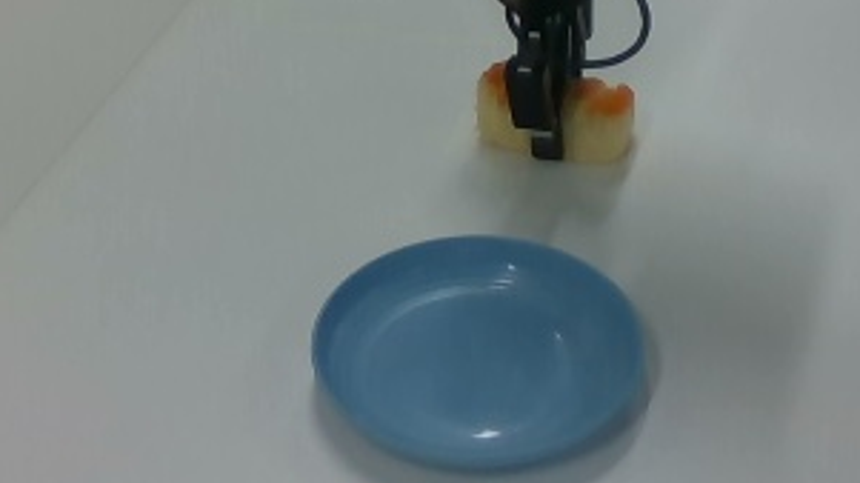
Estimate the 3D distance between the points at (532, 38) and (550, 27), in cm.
1.4
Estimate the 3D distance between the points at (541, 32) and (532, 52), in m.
0.015
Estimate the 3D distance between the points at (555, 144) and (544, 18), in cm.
10.7
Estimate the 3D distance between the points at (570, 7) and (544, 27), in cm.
2.1
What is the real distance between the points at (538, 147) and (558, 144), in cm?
1.4
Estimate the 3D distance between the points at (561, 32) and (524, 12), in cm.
3.7
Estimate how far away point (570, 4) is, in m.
1.125
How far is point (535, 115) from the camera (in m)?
1.162
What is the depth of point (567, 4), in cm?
112.5
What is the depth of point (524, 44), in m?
1.143
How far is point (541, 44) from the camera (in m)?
1.142
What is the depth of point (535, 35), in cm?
114.3
